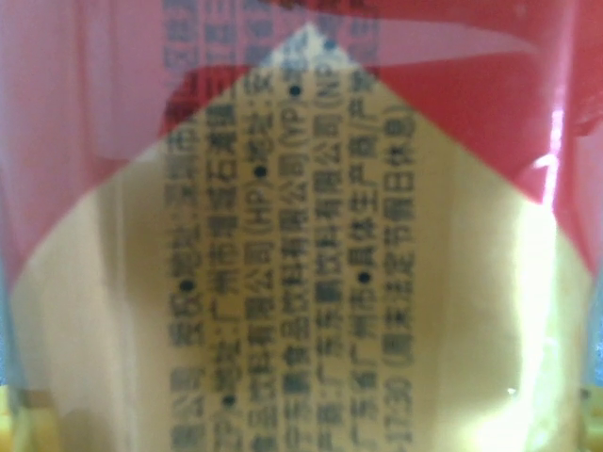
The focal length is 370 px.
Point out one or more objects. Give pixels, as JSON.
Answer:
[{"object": "label", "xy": [301, 245]}]

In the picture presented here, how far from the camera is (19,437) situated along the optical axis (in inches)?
2.31

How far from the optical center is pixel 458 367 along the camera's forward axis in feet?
0.192

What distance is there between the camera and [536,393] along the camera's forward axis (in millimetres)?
55

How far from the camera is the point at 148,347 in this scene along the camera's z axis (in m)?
0.058

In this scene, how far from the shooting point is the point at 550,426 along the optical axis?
5.5cm
